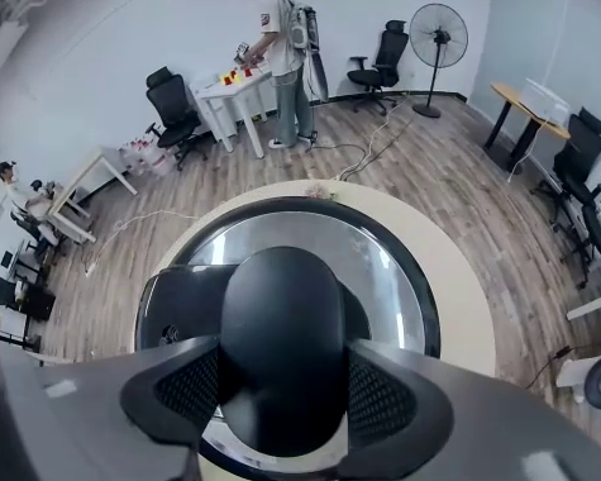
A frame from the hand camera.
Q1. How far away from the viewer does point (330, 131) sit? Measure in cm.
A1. The camera is 209.1cm from point (330, 131).

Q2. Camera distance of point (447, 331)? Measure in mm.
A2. About 355mm from the camera.

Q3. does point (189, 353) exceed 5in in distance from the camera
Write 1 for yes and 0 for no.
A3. 0

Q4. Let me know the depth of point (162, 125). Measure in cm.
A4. Looks like 211.1cm.

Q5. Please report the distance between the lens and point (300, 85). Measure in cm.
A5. Around 153.7cm.

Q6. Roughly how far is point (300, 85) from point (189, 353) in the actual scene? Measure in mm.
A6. 2111mm or so.

